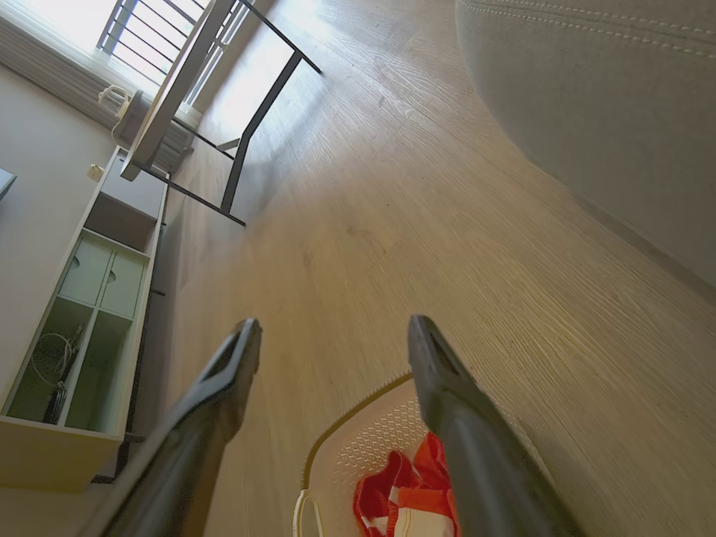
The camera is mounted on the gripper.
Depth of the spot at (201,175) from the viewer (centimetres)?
242.9 centimetres

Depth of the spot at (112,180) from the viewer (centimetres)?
196.9 centimetres

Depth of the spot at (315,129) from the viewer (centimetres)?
135.7 centimetres

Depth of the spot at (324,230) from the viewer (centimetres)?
103.4 centimetres

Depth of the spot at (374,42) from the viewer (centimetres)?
127.6 centimetres

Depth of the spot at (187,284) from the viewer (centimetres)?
174.1 centimetres

